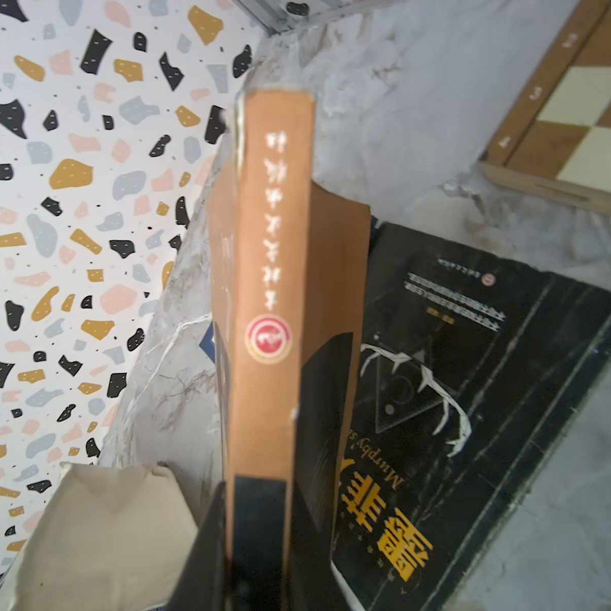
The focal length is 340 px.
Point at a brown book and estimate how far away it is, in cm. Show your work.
Location: (288, 236)
Endpoints: (289, 91), (289, 562)
Apparent size = 562 − 91 = 471 px
Physical size ≈ 8.2 cm
Depth = focal length × physical size / apparent size = 340 × 8.2 / 471 = 5.9 cm
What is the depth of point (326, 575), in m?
0.064
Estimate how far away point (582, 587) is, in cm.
15.2
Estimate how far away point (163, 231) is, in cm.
61.5
